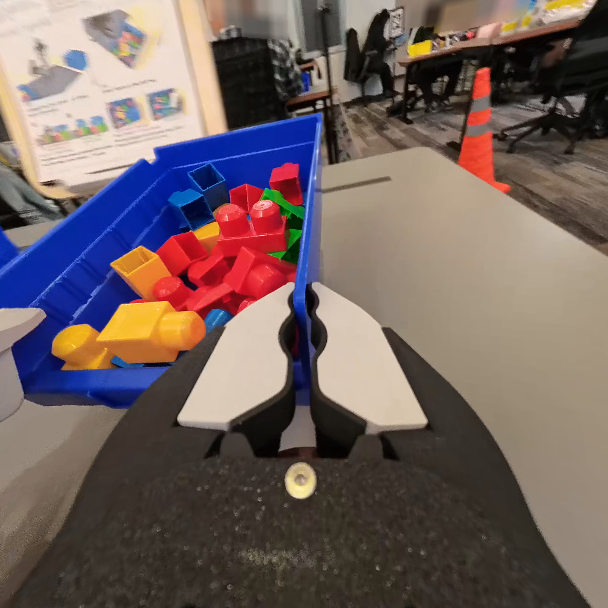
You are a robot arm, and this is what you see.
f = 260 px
The actual distance between point (346, 129) and point (540, 267) is close to 2.23 m.
From the lens, point (157, 385) is about 0.07 m away.
In camera coordinates, point (219, 207) has a depth of 0.31 m.
The vector from point (157, 385) to point (271, 284) has a length of 0.12 m.
The depth gap between point (540, 267) and the farther point (191, 99) is 0.10 m.
